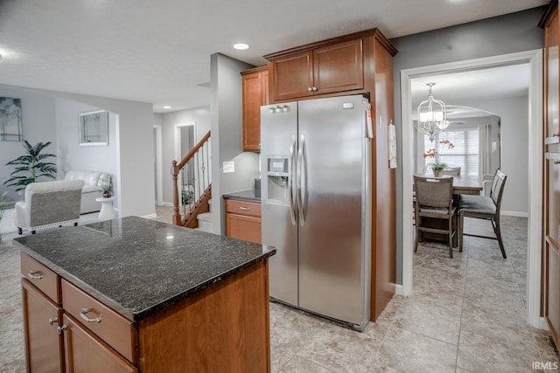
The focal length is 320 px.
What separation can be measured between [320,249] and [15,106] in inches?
327

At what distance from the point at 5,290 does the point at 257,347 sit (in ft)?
10.4

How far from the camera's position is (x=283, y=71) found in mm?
2867

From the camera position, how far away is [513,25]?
2.39 metres

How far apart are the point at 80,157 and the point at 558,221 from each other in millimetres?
8455

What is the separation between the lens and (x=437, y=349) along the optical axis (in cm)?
215

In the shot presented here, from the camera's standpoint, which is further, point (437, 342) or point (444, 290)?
point (444, 290)

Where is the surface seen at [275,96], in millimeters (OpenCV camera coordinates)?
(-44, -829, 2928)

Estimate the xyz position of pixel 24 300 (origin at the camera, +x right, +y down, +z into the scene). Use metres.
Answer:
(-1.36, 0.61, 1.69)

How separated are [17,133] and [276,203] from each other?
7.70m

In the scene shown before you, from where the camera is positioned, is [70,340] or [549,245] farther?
[549,245]

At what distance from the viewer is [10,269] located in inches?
147

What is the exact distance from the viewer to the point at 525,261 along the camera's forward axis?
12.3 ft

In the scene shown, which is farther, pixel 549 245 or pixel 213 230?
pixel 213 230

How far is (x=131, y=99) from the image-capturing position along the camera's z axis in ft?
19.7

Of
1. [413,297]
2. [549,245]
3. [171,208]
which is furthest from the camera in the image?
[171,208]

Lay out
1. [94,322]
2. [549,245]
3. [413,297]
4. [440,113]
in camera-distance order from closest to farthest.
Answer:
[94,322] < [549,245] < [413,297] < [440,113]

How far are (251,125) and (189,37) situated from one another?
1.06 metres

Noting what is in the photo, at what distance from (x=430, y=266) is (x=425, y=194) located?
964mm

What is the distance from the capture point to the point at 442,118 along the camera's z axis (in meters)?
5.13

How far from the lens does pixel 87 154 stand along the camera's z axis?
7180 millimetres

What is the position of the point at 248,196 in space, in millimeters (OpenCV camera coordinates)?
(-329, 99, 3283)

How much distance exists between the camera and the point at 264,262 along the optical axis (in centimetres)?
145
